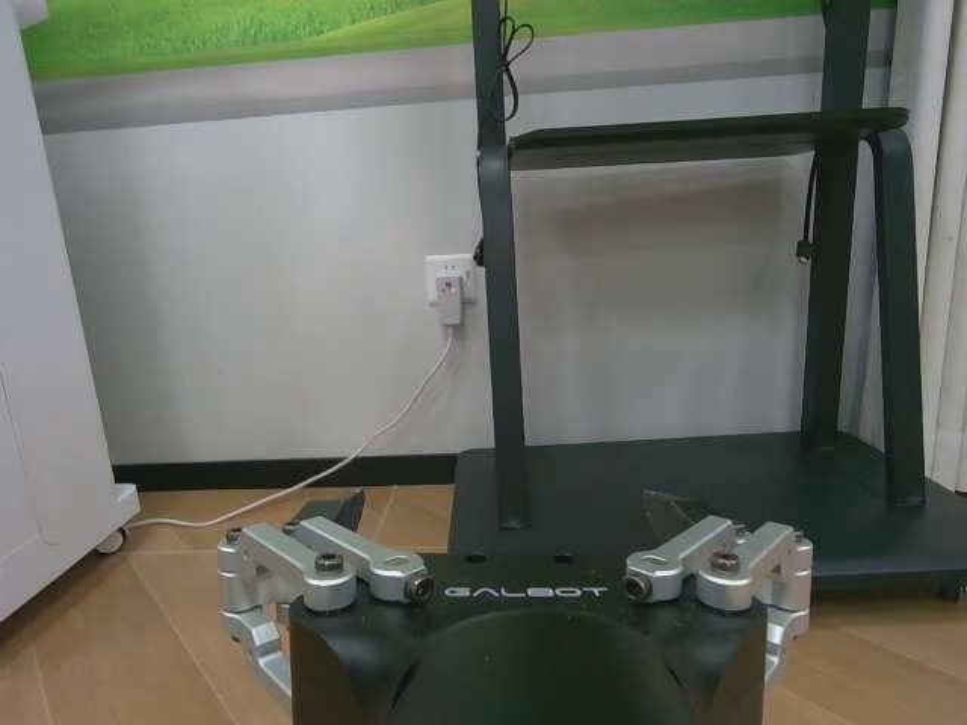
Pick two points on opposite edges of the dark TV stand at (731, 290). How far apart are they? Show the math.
Real size: about 55.8 cm
Endpoints: (486, 285), (915, 295)
Size in the image = sqrt((915 - 486)^2 + (295 - 285)^2) = 429 px
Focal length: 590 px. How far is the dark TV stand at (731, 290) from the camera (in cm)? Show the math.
Depth = focal length * real size / size in the image = 590 * 55.8 / 429 = 76.7 cm
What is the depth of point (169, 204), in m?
1.064
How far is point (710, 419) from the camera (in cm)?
110.1
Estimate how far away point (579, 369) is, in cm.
109.3
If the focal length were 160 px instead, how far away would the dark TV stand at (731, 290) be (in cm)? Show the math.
Depth = focal length * real size / size in the image = 160 * 55.8 / 429 = 20.8 cm
